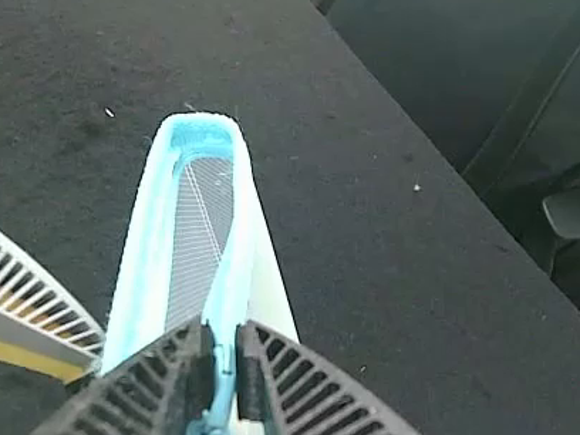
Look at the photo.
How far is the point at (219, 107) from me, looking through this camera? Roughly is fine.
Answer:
Approximately 48 cm.
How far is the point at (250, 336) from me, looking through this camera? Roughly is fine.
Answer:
Approximately 13 cm.
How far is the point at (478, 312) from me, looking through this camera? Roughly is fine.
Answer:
Approximately 45 cm.
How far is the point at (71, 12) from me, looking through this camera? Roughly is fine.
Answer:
Approximately 48 cm.
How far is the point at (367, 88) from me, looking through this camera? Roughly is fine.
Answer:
Approximately 55 cm.
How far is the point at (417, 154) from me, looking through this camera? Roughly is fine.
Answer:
Approximately 52 cm.
